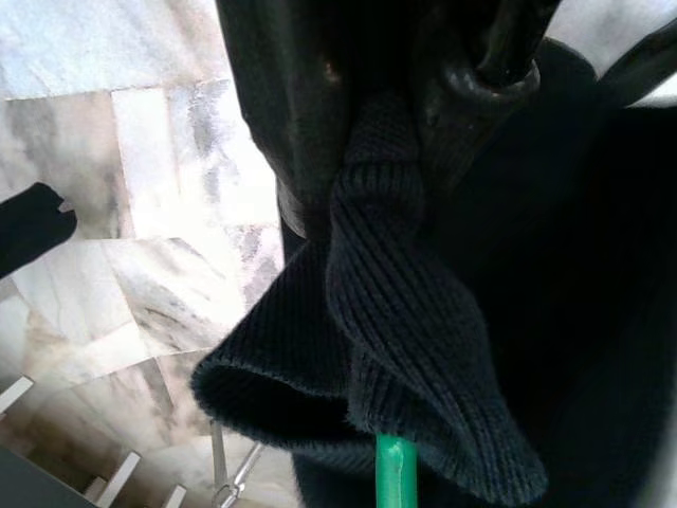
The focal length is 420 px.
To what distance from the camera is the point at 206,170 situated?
2.759 feet

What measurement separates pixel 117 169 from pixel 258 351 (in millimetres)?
937

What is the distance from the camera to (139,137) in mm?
832

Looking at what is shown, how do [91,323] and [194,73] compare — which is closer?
[194,73]

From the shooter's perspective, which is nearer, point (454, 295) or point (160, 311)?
point (454, 295)

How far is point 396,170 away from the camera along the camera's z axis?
0.06 metres

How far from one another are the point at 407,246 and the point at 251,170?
0.81m

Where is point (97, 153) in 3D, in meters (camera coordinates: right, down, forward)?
(-0.489, -0.221, 0.866)

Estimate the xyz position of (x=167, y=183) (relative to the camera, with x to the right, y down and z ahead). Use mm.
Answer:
(-346, -160, 869)

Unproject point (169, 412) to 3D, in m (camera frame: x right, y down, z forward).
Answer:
(-0.483, 0.434, 1.224)

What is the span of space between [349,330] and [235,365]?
2.7 cm

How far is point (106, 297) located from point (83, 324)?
0.449 feet

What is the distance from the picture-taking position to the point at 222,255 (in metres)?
0.93

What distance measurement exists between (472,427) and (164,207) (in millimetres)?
936

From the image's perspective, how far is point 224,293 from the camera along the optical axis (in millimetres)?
976

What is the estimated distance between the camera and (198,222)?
35.41 inches

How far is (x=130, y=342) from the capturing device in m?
1.11

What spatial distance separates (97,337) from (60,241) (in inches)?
13.33

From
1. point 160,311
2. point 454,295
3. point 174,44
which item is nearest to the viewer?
point 454,295

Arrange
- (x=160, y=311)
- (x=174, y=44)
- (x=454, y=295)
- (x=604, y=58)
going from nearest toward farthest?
(x=454, y=295), (x=604, y=58), (x=174, y=44), (x=160, y=311)

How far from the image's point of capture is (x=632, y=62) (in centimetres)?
60.5

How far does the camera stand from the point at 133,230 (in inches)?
36.98

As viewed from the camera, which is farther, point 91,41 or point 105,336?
point 105,336
